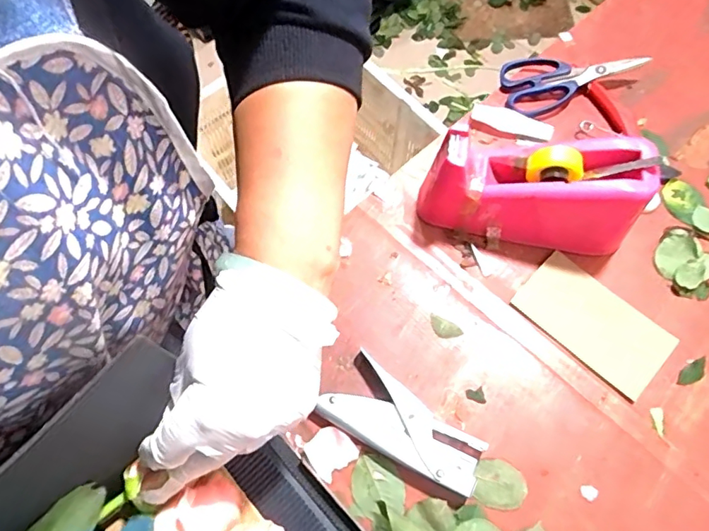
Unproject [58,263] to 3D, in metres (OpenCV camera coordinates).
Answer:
(-0.115, -0.001, 0.199)

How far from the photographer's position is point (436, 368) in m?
0.487

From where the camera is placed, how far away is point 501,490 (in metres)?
0.439

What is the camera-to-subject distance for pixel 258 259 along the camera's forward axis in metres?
0.271

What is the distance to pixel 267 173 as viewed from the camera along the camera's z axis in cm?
27.8

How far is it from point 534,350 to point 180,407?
0.351m

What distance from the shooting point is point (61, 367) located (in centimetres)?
24.3

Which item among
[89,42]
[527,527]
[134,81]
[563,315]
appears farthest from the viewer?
[563,315]

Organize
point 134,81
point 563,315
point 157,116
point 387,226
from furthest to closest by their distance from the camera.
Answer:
point 387,226 > point 563,315 > point 157,116 > point 134,81

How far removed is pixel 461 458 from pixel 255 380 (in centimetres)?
24.2

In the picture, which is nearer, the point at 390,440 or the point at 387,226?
the point at 390,440

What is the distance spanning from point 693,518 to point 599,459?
8.0 cm

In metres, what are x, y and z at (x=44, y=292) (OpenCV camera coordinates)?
(-0.121, 0.011, 0.200)

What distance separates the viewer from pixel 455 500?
0.433m

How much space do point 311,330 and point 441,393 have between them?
0.236m

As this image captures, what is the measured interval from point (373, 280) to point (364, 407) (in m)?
0.132

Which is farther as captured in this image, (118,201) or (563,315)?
(563,315)

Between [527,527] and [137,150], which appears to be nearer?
[137,150]

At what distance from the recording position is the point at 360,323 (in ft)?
1.660

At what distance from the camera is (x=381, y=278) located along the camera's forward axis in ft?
1.723

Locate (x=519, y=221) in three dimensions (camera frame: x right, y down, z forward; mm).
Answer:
(163, -44, 505)

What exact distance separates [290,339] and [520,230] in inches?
12.80

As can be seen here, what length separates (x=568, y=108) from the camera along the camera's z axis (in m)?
0.594
